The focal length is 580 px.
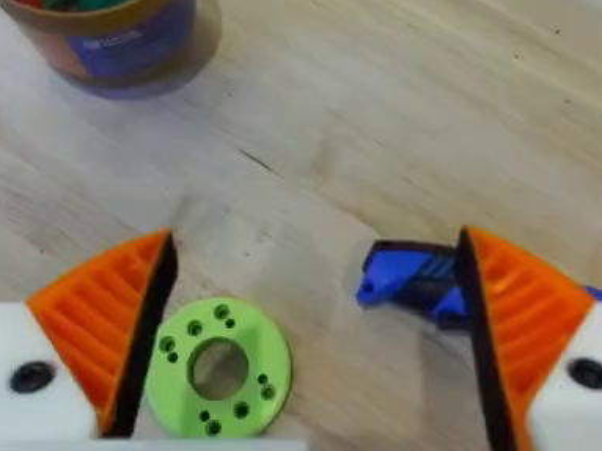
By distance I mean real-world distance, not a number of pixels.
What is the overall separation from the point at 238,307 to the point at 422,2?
298mm

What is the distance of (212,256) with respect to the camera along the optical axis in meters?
0.392

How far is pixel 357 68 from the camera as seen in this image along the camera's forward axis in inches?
17.74

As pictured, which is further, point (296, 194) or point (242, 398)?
point (296, 194)

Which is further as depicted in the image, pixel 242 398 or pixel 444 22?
pixel 444 22

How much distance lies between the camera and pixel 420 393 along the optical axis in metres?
0.364

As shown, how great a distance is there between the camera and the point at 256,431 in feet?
1.100

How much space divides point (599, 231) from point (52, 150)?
1.300 ft

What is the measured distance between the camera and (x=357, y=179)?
1.364 feet

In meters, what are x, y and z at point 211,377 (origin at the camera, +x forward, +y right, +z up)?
(0.363, -0.056, -0.096)

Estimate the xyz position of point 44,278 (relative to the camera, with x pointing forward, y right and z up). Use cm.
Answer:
(38.4, -17.1, -3.6)

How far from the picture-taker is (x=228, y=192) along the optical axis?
0.409 meters

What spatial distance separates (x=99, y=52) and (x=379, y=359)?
0.271 metres

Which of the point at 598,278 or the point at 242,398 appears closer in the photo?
the point at 242,398

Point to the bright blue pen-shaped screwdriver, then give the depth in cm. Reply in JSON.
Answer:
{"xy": [431, 282], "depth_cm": 35.3}

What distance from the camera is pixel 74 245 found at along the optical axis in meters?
0.391

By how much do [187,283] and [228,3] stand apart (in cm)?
23.6

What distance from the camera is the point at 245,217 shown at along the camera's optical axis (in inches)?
15.84
